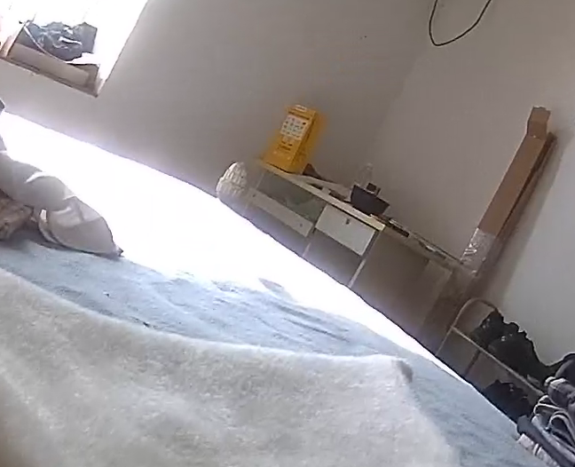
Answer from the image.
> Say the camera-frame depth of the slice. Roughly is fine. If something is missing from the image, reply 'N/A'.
N/A
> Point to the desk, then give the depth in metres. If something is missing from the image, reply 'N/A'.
(343, 220), 2.3 m
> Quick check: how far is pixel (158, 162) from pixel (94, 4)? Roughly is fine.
1.0 m
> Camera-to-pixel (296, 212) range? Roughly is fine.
2.5 m
